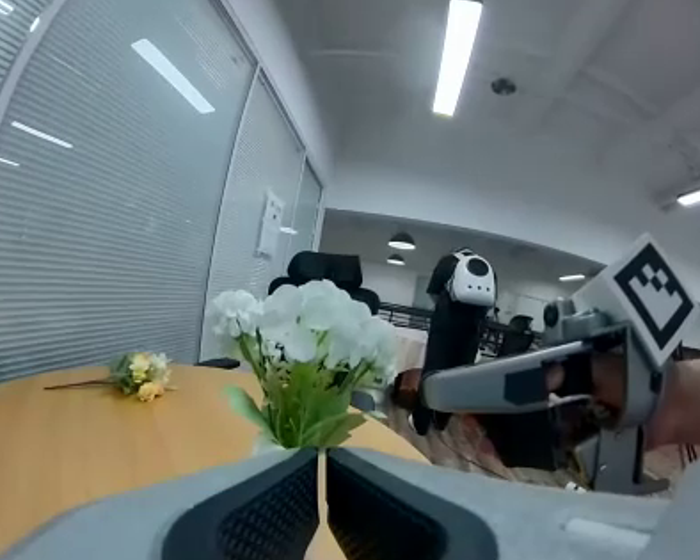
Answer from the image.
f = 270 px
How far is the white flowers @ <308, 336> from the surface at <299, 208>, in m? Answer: 2.626
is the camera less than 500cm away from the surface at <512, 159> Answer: yes
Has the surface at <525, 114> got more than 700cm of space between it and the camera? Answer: no
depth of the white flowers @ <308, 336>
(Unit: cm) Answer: 14.9
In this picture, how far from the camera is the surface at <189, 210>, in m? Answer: 1.117
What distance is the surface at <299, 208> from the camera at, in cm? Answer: 262.2
